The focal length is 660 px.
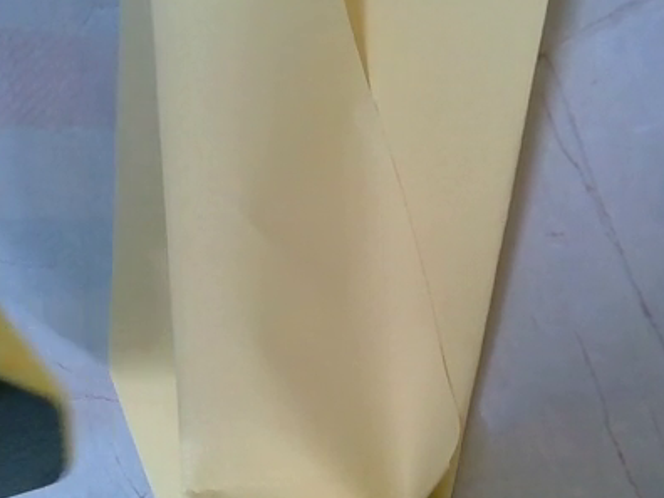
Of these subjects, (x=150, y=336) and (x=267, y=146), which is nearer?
(x=267, y=146)

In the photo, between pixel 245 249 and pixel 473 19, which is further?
pixel 245 249

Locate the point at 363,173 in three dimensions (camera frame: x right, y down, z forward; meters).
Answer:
(0.004, -0.010, 0.089)

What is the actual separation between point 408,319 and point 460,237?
0.54 inches

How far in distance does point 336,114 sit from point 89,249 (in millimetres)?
86

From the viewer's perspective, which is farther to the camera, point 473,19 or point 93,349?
point 93,349

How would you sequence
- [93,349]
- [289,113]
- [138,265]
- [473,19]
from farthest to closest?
[93,349] → [138,265] → [289,113] → [473,19]

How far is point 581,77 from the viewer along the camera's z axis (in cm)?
6.8

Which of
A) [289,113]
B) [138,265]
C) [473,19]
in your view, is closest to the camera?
[473,19]

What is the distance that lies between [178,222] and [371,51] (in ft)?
0.171

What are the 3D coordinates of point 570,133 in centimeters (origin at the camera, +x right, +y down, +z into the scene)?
(2.6, -1.2, 7.0)

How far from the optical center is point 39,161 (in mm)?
169

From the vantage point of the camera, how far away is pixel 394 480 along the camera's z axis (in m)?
0.090

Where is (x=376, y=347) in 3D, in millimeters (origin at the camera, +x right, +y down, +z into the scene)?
(6, 14, 91)

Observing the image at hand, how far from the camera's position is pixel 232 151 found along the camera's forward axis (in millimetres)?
109

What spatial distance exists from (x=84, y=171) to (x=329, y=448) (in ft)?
0.293

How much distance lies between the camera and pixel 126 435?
15.4cm

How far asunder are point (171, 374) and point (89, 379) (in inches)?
1.52

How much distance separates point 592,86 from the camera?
67mm

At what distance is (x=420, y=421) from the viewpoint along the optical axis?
87 millimetres

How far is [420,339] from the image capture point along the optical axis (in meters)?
0.085

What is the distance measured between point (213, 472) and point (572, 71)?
0.301 ft

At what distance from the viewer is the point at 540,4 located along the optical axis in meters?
0.069
